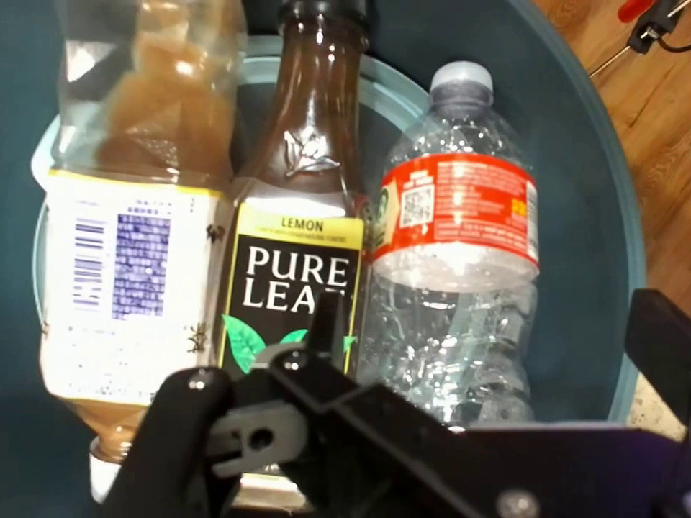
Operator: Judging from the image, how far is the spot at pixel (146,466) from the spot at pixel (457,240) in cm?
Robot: About 13.0 centimeters
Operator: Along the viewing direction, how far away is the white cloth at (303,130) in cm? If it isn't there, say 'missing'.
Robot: missing
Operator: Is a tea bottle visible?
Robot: Yes
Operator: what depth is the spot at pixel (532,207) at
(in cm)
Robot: About 20.3 centimeters
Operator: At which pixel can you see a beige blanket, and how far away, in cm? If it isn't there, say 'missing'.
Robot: missing
